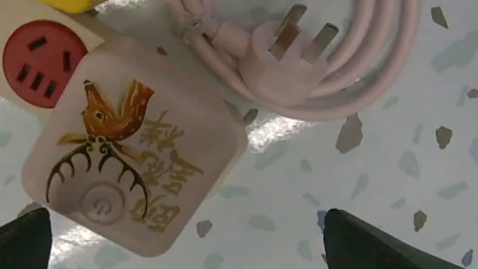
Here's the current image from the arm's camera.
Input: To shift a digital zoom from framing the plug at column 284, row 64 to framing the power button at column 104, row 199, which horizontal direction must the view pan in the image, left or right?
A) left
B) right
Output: A
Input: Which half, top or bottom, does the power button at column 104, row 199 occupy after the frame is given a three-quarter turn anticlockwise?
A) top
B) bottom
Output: A
